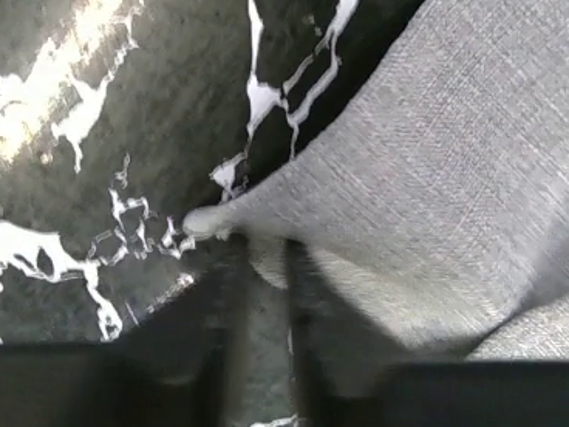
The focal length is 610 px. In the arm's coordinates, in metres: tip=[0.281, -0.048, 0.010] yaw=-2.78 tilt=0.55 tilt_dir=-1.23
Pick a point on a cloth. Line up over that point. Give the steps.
Cloth: at (541, 184)
Where the gripper would land: (269, 251)
Error right in the picture ≈ 0.066 m
Error up in the picture ≈ 0.019 m
Picture right, in the arm's axes = (cos(yaw), sin(yaw)) = (cos(-2.78), sin(-2.78)) = (-0.935, -0.354)
Picture up, in the arm's axes = (-sin(yaw), cos(yaw)) = (0.354, -0.935)
Move = error right * picture right + error up * picture up = 0.066 * (-0.935, -0.354) + 0.019 * (0.354, -0.935) = (-0.055, -0.041) m
New position = tip + move = (0.281, -0.048) + (-0.055, -0.041) = (0.226, -0.089) m
Distance to move = sqrt((-0.055)^2 + (-0.041)^2) = 0.069 m
Already lined up (within 0.02 m)? 0.069 >= 0.02, so no
